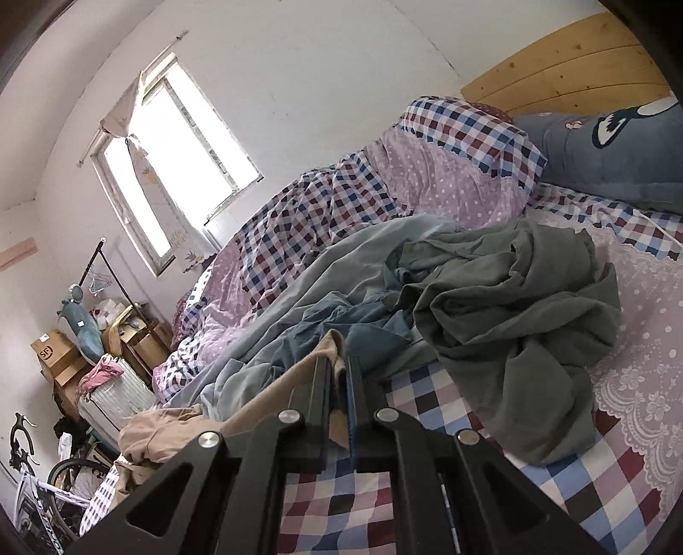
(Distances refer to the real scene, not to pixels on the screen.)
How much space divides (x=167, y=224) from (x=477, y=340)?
1432mm

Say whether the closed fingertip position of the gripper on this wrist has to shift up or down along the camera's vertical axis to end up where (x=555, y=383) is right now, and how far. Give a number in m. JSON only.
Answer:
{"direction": "down", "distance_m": 0.031}

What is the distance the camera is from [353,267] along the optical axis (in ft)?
1.898

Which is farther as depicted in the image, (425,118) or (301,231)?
(301,231)

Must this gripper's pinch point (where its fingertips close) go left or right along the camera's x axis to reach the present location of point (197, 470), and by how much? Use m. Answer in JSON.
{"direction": "left", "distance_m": 0.036}

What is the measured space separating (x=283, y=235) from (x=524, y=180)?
0.704m

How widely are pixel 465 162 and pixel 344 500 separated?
0.658m

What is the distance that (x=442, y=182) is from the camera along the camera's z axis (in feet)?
1.903

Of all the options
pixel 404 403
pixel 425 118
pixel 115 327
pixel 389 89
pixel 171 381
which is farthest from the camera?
pixel 115 327

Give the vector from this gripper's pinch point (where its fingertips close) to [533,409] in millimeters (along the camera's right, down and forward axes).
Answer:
(150, 50, 16)

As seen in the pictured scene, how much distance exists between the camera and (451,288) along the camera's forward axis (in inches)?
9.45

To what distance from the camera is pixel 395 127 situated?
29.02 inches

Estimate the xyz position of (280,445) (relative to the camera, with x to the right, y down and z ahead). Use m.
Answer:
(-0.016, 0.042, 0.064)

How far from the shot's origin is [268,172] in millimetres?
1160

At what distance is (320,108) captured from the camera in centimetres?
101.6

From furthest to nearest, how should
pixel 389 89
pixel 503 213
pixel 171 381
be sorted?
pixel 389 89 > pixel 171 381 > pixel 503 213

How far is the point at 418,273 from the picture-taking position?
48.7cm

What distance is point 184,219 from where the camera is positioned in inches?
45.15

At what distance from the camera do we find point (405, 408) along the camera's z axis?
0.268 metres

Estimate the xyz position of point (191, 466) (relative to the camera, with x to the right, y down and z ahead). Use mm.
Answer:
(-38, 44, 50)

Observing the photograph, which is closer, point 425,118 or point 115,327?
point 425,118

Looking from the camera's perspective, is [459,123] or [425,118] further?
[425,118]

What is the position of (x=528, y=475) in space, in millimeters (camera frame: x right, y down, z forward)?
(140, 131, 118)

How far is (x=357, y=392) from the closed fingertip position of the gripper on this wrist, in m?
0.044

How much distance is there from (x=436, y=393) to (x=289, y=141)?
1237 mm

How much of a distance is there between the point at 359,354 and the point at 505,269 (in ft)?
0.605

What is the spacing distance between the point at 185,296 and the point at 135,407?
0.718 meters
